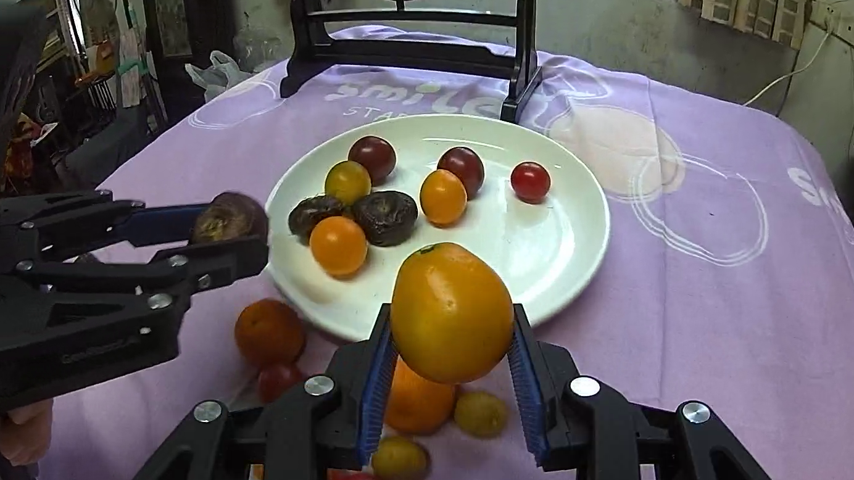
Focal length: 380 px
Someone ordered these by distance from the lens, farthest first: the yellow-green fruit at pixel (401, 462), then the orange-yellow fruit at pixel (452, 306). Is that wrong or correct?
correct
Does `assert z(the yellow-green fruit at pixel (401, 462)) <= z(the orange-yellow fruit at pixel (452, 306))` pass, with z the distance along the camera's optical axis?
no
